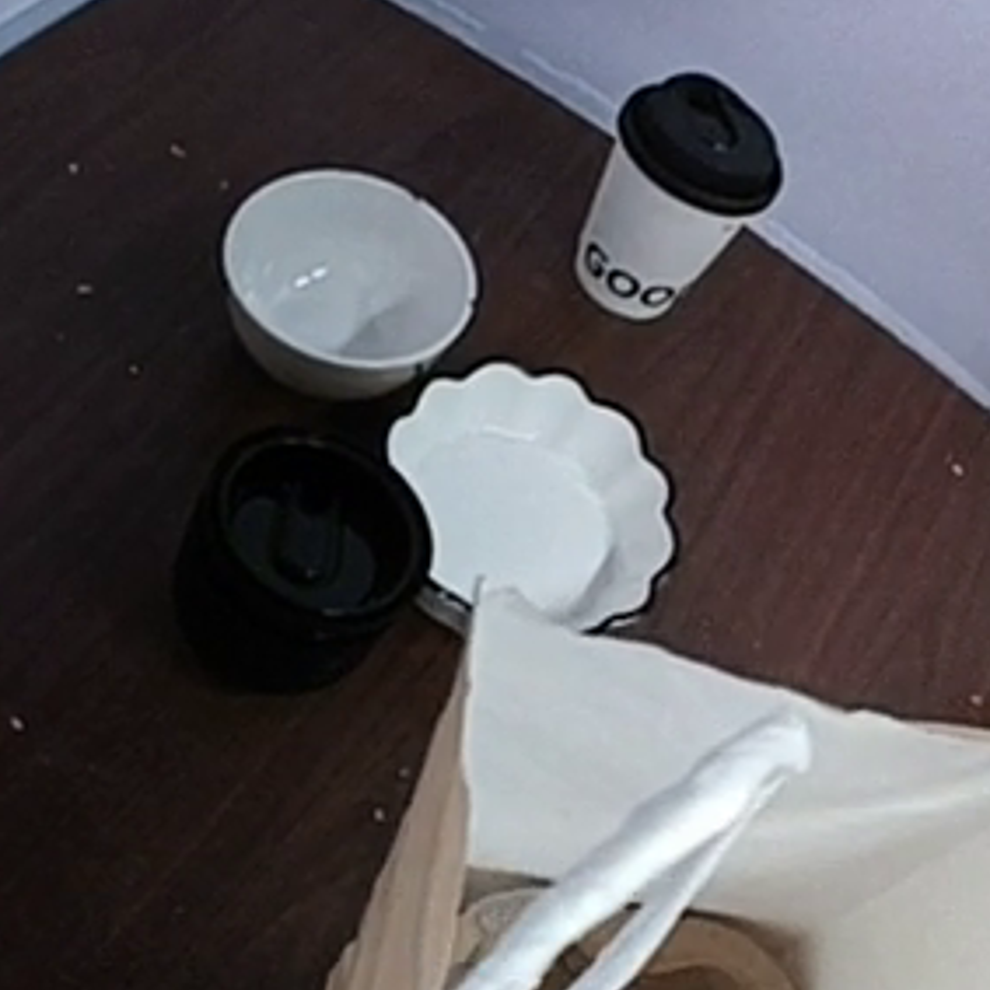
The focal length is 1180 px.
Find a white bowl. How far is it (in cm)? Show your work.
Location: (351, 281)
Endpoints: (229, 285), (477, 285)
Size in the image = 477 - 229 = 248 px
Real size: about 11.4 cm
Distance = focal length * real size / size in the image = 1180 * 11.4 / 248 = 54.2 cm
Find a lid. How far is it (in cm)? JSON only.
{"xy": [694, 134], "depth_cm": 53.3}
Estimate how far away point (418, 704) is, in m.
0.500
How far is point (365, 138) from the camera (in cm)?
65.4
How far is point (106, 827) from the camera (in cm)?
44.7
